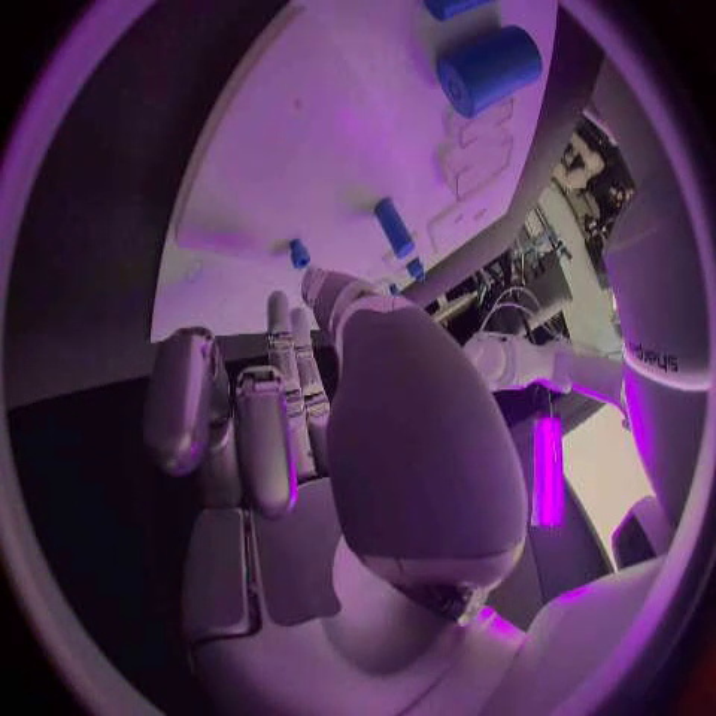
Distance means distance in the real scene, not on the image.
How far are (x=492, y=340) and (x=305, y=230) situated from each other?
43.4 cm

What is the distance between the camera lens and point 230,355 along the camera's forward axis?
0.898 feet

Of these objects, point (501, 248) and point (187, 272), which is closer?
point (187, 272)

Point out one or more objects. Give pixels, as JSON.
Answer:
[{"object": "thick blue cylinder", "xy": [490, 67]}]

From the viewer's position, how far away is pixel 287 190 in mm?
106

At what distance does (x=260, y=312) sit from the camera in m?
0.21

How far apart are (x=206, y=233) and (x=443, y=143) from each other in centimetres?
18.2

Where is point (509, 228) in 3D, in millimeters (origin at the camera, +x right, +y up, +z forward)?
(401, 261, 380)

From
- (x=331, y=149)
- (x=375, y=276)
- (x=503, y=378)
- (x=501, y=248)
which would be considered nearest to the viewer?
(x=331, y=149)

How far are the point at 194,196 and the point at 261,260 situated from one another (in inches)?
2.88

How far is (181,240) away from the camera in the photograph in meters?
0.09

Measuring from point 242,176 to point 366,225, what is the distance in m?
0.12

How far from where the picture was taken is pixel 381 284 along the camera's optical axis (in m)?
0.30

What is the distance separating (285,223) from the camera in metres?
0.13

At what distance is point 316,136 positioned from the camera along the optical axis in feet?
0.28

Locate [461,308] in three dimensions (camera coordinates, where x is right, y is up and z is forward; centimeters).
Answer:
(98.9, 35.3, 163.9)

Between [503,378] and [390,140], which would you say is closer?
[390,140]

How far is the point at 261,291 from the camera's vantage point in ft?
0.59
